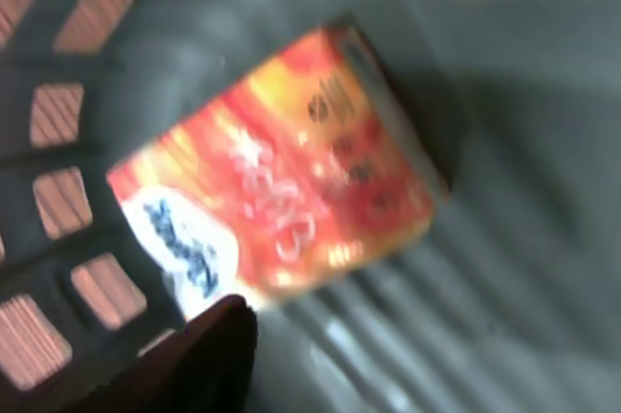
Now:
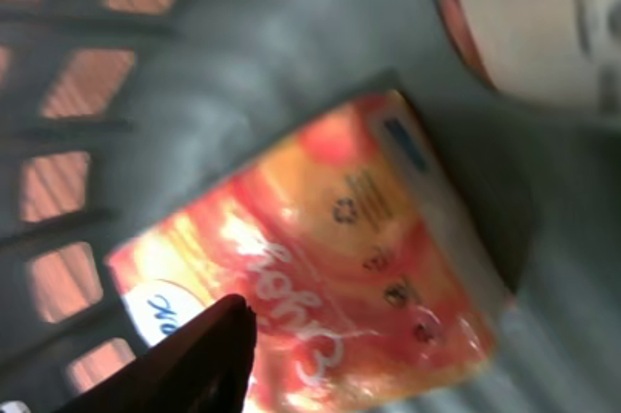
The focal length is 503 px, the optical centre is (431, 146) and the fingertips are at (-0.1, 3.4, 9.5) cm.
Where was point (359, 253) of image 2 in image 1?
[330, 143]
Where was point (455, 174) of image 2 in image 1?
[402, 98]
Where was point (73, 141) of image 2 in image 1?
[74, 73]
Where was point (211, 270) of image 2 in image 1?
[204, 171]
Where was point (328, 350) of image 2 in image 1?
[303, 228]
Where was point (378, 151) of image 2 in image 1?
[343, 63]
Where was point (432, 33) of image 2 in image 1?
out of view
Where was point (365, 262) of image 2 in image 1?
[335, 150]
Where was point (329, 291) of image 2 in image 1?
[305, 177]
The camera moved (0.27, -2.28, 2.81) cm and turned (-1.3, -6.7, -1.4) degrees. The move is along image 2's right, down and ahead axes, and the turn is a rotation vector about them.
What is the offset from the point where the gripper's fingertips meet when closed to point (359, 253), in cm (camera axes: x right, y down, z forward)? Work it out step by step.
Match in image 1: (330, 143)
Lens distortion: small
Without the rotation = (330, 143) rotated by (1.3, 6.7, 1.4) degrees = (390, 130)
Disparity in y = 130 - 253 = -123 px
Pixels from centre = 130 - 146 = -16 px
Depth = (focal length * move down - pixels from centre * move ahead) / disparity = (503 * (-2.28) - (-16) * 2.81) / (-123) = (-1146.84 - (-44.96)) / (-123) = -1101.88 / (-123) = 9.0 cm
Right of the camera = (x - centre x) * depth / focal length = (359 - 431) * 9.0 / 503 = -1.3 cm
Down from the camera = (y - centre y) * depth / focal length = (253 - 146) * 9.0 / 503 = 1.9 cm
Offset = (right, down, depth) - fingertips = (-1.3, 1.9, 9.0) - (-0.1, 3.4, 9.5) = (-1.2, -1.5, -0.5) cm
Between the fingers? maybe
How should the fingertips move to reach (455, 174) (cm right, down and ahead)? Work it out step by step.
Match in image 1: (402, 98)
Lens distortion: small
Without the rotation = (402, 98) rotated by (1.3, 6.7, 1.4) degrees = (462, 86)
Disparity in y = 86 - 174 = -88 px
Pixels from centre = 86 - 146 = -60 px
Depth = (focal length * move down - pixels from centre * move ahead) / disparity = (503 * (-2.28) - (-60) * 2.81) / (-88) = (-1146.84 - (-168.6)) / (-88) = -978.24 / (-88) = 11.1 cm
Right of the camera = (x - centre x) * depth / focal length = (455 - 431) * 11.1 / 503 = 0.5 cm
Down from the camera = (y - centre y) * depth / focal length = (174 - 146) * 11.1 / 503 = 0.6 cm
Offset = (right, down, depth) - fingertips = (0.5, 0.6, 11.1) - (-0.1, 3.4, 9.5) = (0.6, -2.8, 1.6) cm
Between the fingers? no
